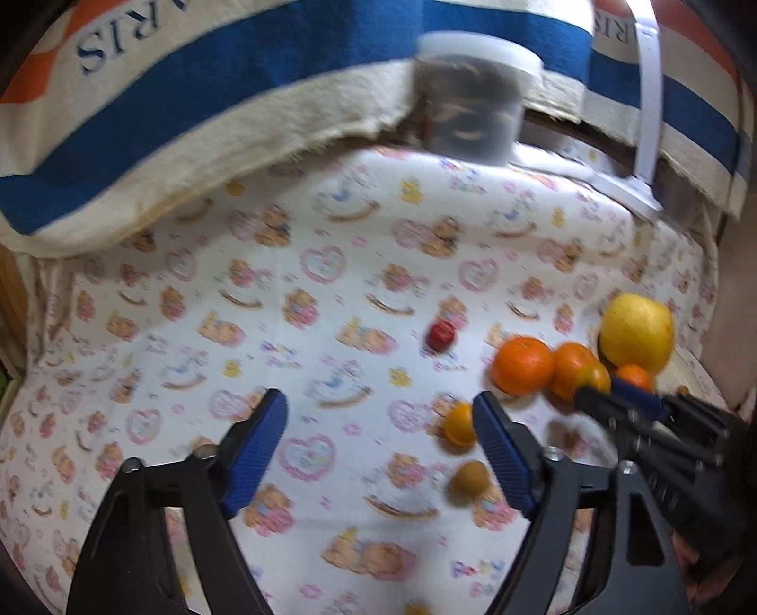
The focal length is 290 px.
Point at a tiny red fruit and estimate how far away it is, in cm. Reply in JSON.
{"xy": [440, 338], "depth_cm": 23.2}
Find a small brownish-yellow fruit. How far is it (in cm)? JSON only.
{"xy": [471, 477], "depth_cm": 13.8}
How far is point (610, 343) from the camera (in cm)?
20.5
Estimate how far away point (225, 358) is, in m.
0.22
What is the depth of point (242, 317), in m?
0.24
